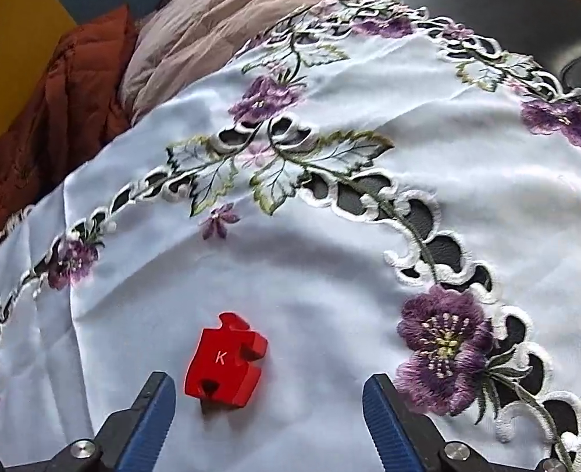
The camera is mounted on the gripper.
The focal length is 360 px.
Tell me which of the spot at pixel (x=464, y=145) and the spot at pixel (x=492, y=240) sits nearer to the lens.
the spot at pixel (x=492, y=240)

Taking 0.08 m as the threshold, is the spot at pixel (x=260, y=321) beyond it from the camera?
yes

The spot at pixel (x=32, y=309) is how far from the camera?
0.249 m

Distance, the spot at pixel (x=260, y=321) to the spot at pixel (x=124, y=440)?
0.121 m

